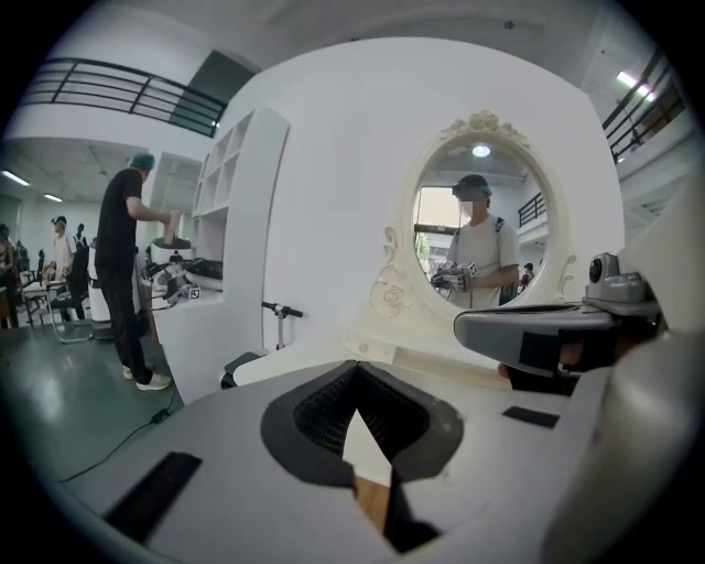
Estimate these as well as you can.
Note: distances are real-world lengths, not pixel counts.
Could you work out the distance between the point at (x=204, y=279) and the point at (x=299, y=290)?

About 564 mm, straight-line.

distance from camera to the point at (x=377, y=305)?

Roughly 570 mm from the viewpoint.

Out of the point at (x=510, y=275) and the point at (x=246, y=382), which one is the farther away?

The point at (x=510, y=275) is farther.

